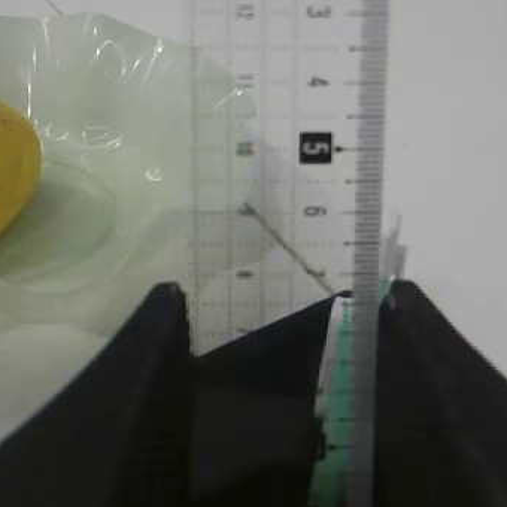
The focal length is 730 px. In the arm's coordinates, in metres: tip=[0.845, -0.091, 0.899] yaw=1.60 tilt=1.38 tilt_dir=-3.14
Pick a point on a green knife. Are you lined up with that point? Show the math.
Green knife: at (331, 418)
Spot straight below the gripper: (276, 317)
Error right in the picture ≈ 0.012 m
Error up in the picture ≈ -0.007 m
Picture right, in the arm's axes = (cos(yaw), sin(yaw)) = (cos(1.60), sin(1.60)) = (-0.029, 1.000)
Picture up, in the arm's axes = (-sin(yaw), cos(yaw)) = (-1.000, -0.029)
Move = error right × picture right + error up × picture up = 0.012 × (-0.029, 1.000) + (-0.007) × (-1.000, -0.029) = (0.007, 0.012) m
Target = tip + move = (0.845, -0.091) + (0.007, 0.012) = (0.852, -0.079) m
Length of the move = √(0.007² + 0.012²) = 0.014 m
Lined up (within 0.02 m)? 0.014 < 0.02, so yes
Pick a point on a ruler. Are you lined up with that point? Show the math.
Ruler: at (285, 73)
Spot straight below the gripper: (276, 317)
Error right in the picture ≈ -0.003 m
Error up in the picture ≈ 0.016 m
Picture right, in the arm's axes = (cos(yaw), sin(yaw)) = (cos(1.60), sin(1.60)) = (-0.029, 1.000)
Picture up, in the arm's axes = (-sin(yaw), cos(yaw)) = (-1.000, -0.029)
Move = error right × picture right + error up × picture up = -0.003 × (-0.029, 1.000) + 0.016 × (-1.000, -0.029) = (-0.016, -0.003) m
Target = tip + move = (0.845, -0.091) + (-0.016, -0.003) = (0.829, -0.094) m
Length of the move = √((-0.016)² + (-0.003)²) = 0.016 m
Lined up (within 0.02 m)? 0.016 < 0.02, so yes
